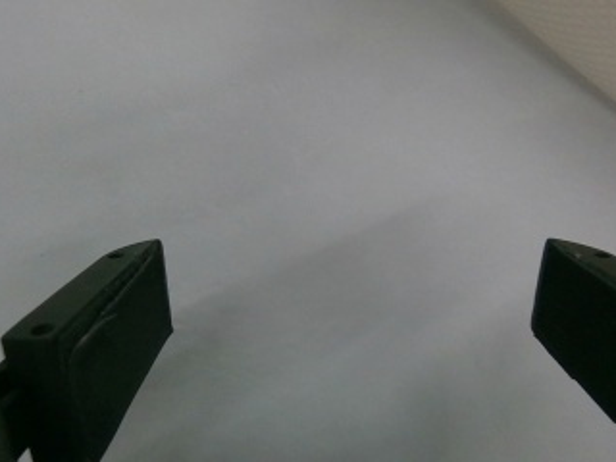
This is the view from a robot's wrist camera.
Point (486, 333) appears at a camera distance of 14.2cm.
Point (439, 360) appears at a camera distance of 13.6cm.
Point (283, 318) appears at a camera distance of 13.2cm.
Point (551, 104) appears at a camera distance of 18.7cm.
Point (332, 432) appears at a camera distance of 12.2cm.
